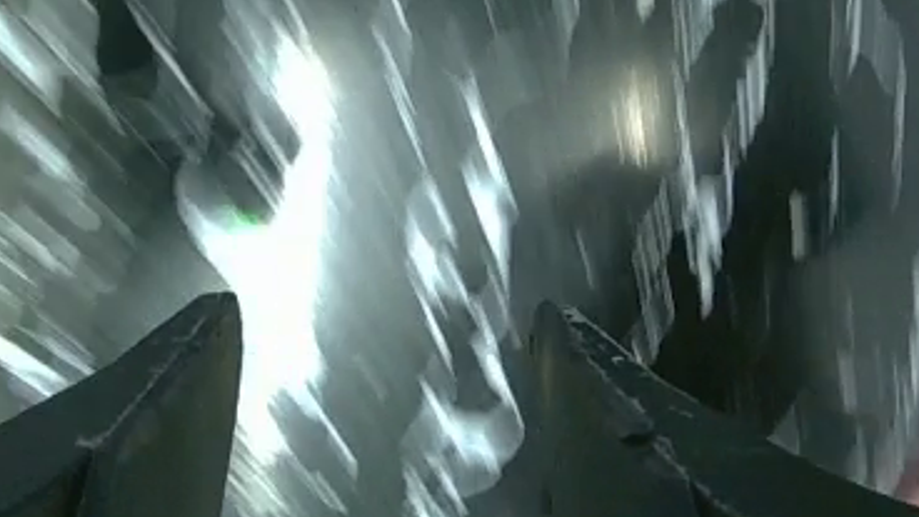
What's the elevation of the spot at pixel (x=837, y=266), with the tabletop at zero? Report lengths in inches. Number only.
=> 0.0
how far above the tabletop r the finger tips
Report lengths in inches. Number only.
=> 3.6
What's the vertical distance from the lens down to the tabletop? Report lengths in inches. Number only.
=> 9.0
